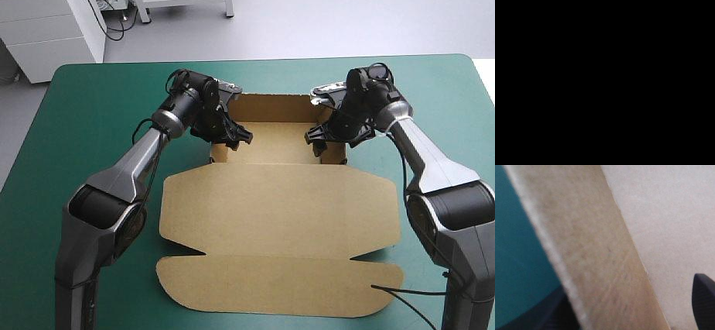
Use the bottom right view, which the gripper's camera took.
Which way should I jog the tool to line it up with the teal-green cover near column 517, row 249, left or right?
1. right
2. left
2.

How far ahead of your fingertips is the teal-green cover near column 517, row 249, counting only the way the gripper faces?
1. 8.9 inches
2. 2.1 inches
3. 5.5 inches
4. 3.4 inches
2.

